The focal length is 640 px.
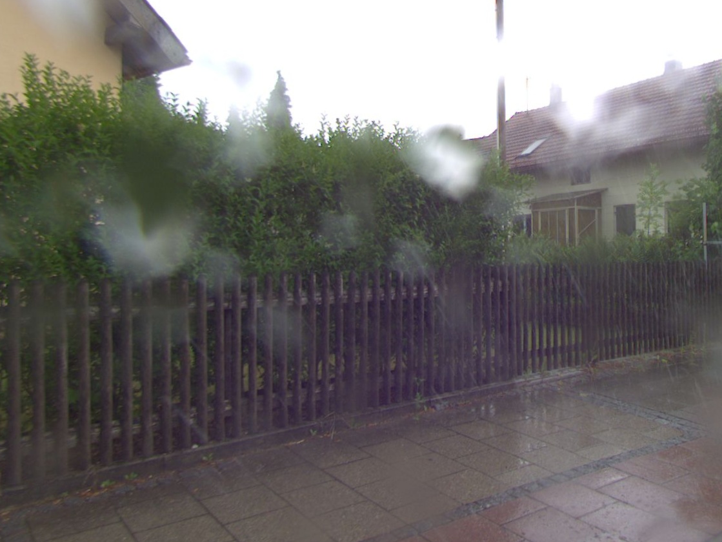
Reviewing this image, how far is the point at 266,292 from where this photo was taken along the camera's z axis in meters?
4.36

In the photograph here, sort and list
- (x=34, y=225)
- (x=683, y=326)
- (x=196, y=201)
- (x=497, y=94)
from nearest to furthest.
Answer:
(x=34, y=225), (x=196, y=201), (x=683, y=326), (x=497, y=94)

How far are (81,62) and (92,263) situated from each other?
5.73m

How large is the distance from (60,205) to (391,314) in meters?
2.27

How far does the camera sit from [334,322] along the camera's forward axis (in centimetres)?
522

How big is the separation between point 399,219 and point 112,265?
242cm

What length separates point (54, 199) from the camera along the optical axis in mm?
3846

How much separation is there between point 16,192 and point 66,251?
15.2 inches

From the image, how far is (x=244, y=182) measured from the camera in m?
4.47

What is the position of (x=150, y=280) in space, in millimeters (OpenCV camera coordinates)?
(-1274, 47, 4166)

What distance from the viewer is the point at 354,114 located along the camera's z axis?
5.17 meters

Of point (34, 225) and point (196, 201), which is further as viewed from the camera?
point (196, 201)

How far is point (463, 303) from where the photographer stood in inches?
209

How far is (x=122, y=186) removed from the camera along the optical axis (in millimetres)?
4031

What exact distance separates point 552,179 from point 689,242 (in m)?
13.1

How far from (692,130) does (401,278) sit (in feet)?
48.1

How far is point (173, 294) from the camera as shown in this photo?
4.21m

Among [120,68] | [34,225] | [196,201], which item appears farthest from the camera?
[120,68]

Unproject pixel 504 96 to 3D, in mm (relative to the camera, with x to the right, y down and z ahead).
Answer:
(2334, -2723, 10054)

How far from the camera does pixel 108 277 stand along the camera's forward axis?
4086 mm

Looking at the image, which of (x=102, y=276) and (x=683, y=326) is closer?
(x=102, y=276)

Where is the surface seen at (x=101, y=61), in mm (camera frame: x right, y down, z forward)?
(-3381, -2670, 8884)

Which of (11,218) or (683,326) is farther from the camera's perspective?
(683,326)
